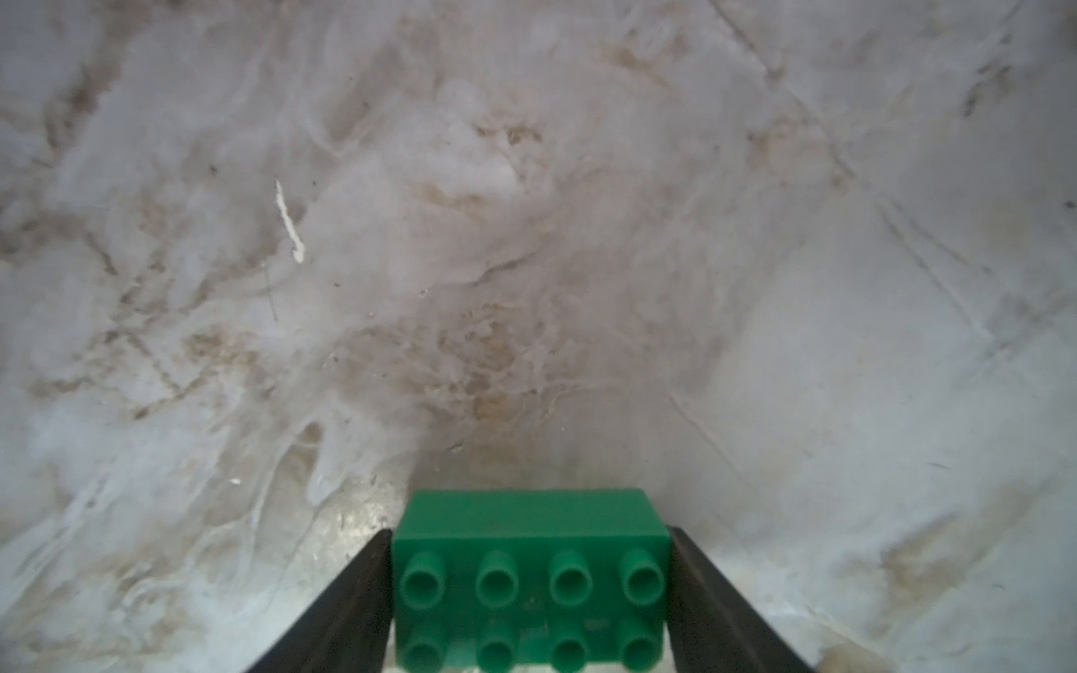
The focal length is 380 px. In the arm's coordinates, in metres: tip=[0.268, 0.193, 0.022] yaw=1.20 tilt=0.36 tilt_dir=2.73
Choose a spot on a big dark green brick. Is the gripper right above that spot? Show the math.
Big dark green brick: pixel (528, 576)
Going straight down, the gripper lands at: (533, 550)
Offset right in the image: about -0.002 m
Offset up in the image: about 0.002 m
Image right, in the arm's axes = (cos(yaw), sin(yaw)) = (cos(1.20), sin(1.20)) = (0.362, 0.932)
Image up, in the arm's axes = (-sin(yaw), cos(yaw)) = (-0.932, 0.362)
Move = offset right * image right + offset up * image up = -0.002 * (0.362, 0.932) + 0.002 * (-0.932, 0.362) = (-0.003, -0.001) m
Goal = tip + move = (0.268, 0.193) + (-0.003, -0.001) = (0.265, 0.192) m
Distance to move = sqrt((-0.003)^2 + (-0.001)^2) = 0.003 m
Lined up (within 0.02 m)? 0.003 < 0.02, so yes
